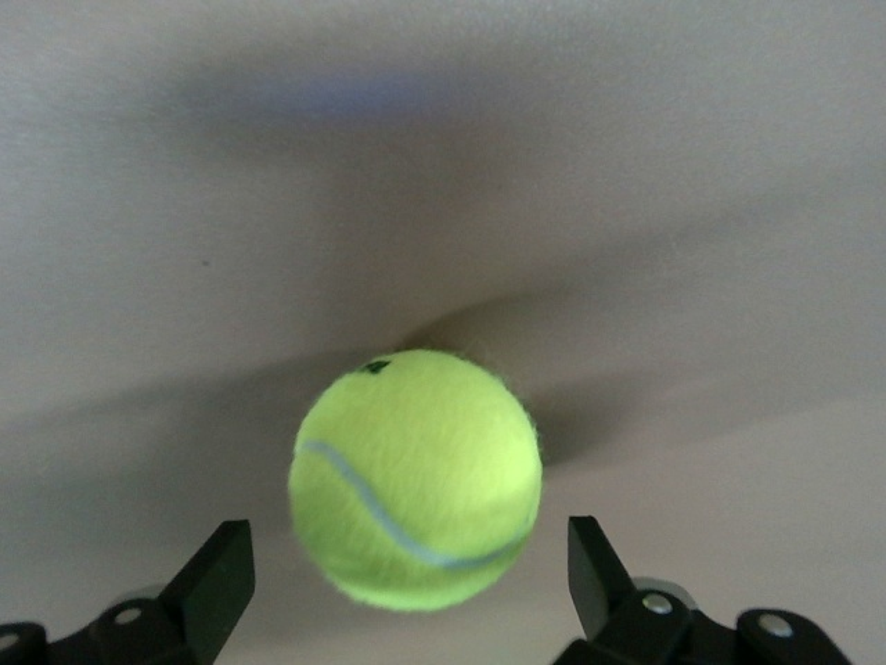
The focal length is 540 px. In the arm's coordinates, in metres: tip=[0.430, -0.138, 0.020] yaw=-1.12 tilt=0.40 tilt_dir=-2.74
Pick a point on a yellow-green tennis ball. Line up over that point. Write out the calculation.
Yellow-green tennis ball: at (416, 471)
Spot straight below the gripper: (416, 465)
Offset right in the image ≈ 0.004 m
Offset up in the image ≈ 0.046 m
Image right, in the arm's axes = (cos(yaw), sin(yaw)) = (cos(-1.12), sin(-1.12)) = (0.436, -0.900)
Image up, in the arm's axes = (-sin(yaw), cos(yaw)) = (0.900, 0.436)
Move = offset right × image right + offset up × image up = 0.004 × (0.436, -0.900) + 0.046 × (0.900, 0.436) = (0.043, 0.016) m
New position = tip + move = (0.430, -0.138) + (0.043, 0.016) = (0.473, -0.122) m
Length of the move = √(0.043² + 0.016²) = 0.046 m
Lined up already (within 0.02 m)? 0.046 ≥ 0.02, so no
